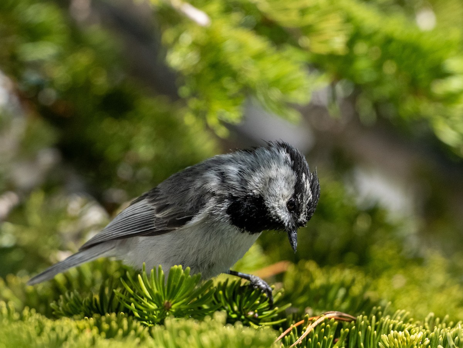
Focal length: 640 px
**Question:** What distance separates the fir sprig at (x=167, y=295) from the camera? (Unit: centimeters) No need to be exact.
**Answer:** 20 cm from the camera.

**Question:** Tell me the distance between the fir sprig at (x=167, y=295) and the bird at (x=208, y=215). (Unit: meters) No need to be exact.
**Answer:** Just about 0.06 m.

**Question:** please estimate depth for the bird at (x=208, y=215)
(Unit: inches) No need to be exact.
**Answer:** Roughly 10 in.

